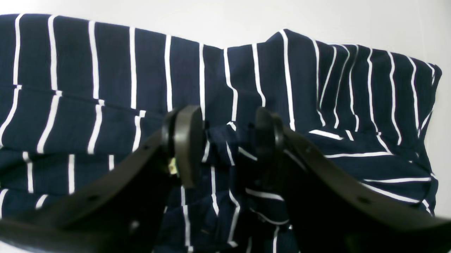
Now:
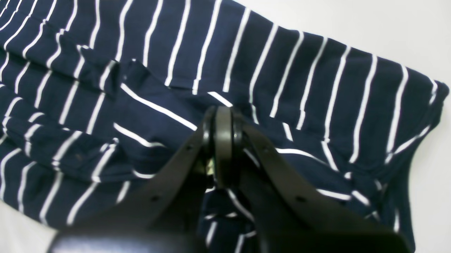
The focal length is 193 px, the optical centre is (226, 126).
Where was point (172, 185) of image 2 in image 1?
on the gripper
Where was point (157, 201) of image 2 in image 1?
on the gripper
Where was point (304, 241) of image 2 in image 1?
on the gripper
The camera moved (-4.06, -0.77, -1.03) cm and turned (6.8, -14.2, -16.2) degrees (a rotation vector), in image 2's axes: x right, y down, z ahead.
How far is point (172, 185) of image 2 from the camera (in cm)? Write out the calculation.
In image 1: it moves with the camera, so can't triangulate
Depth ≈ 6.3 cm
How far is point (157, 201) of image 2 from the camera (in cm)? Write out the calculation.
In image 1: it moves with the camera, so can't triangulate
Depth ≈ 5.7 cm
